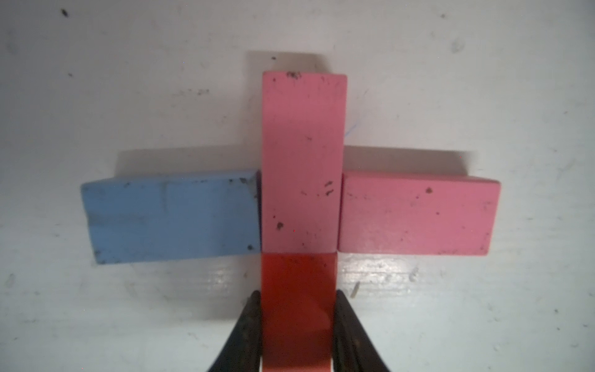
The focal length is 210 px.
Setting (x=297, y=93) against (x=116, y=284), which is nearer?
(x=297, y=93)

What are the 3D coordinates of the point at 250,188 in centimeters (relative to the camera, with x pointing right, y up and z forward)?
(-1.6, -0.2, 7.4)

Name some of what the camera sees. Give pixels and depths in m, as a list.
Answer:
- blue block [170,219]: 0.074 m
- red block [297,309]: 0.077 m
- long pink block [302,154]: 0.070 m

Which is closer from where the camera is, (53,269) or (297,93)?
(297,93)

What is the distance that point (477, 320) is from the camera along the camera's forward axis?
0.10m

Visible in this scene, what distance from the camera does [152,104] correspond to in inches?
3.08

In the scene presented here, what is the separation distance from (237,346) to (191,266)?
44 mm

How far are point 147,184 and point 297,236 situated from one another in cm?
5.4

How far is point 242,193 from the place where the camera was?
7.4 centimetres

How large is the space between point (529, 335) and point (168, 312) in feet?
0.58

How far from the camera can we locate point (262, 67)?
78 mm

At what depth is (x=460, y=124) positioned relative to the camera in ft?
0.28

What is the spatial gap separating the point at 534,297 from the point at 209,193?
158 millimetres

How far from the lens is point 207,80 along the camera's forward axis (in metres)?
0.08

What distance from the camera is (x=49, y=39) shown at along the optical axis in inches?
2.86

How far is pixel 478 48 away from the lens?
8.0 cm

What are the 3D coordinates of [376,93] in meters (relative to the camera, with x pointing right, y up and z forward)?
(0.031, 0.032, 0.081)

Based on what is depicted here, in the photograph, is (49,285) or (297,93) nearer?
(297,93)
